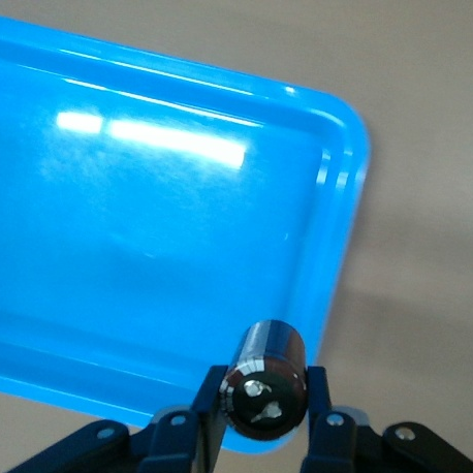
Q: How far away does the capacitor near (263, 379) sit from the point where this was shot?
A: 12.8 cm
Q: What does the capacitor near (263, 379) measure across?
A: 2.7 cm
